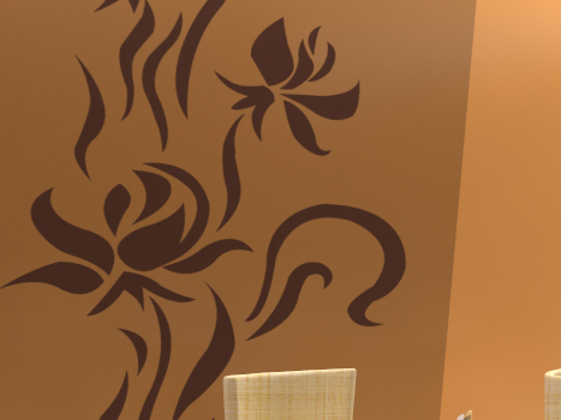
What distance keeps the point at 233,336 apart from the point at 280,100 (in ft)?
3.68

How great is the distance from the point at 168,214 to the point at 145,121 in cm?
41

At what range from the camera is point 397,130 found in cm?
541

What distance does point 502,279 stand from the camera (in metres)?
5.84

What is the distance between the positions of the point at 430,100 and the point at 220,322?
1627 mm

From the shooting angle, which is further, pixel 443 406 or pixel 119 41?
pixel 443 406

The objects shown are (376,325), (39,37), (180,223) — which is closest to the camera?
(39,37)

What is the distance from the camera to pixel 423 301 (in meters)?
5.55

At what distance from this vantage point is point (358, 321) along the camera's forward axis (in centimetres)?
533

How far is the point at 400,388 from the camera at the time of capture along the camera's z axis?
5.49 m

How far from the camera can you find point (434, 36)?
217 inches

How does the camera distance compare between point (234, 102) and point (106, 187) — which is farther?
point (234, 102)

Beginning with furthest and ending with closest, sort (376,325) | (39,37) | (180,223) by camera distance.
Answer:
(376,325) > (180,223) > (39,37)

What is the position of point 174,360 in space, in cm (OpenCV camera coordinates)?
(-47, 68, 480)

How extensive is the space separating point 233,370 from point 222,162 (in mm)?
962

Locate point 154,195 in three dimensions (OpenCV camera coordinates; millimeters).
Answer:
(-544, -62, 4718)

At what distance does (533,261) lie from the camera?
5.97 metres

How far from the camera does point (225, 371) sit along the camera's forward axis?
4.93m

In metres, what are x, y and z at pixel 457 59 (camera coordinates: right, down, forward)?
(0.93, -0.79, 5.60)

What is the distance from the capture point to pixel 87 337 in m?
4.58

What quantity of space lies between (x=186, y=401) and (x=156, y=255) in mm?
686

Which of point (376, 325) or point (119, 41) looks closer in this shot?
point (119, 41)

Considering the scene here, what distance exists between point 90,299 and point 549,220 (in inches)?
109
